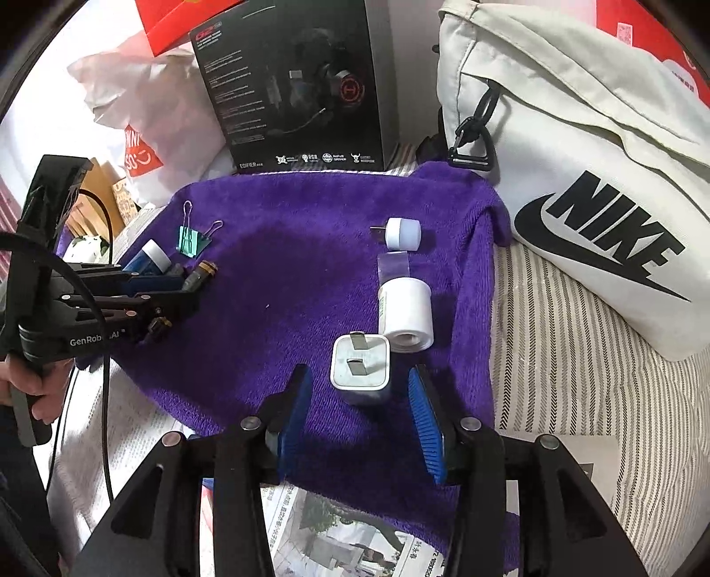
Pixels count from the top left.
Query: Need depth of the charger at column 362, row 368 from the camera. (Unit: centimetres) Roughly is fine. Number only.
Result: 12
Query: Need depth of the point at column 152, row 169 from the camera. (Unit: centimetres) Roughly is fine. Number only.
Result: 25
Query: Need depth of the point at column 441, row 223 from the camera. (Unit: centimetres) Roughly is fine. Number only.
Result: 19
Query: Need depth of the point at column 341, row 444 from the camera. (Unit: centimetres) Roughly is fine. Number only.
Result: 12
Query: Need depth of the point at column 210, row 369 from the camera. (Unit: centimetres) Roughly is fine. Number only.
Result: 16
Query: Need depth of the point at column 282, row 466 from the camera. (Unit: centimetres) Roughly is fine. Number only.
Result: 7
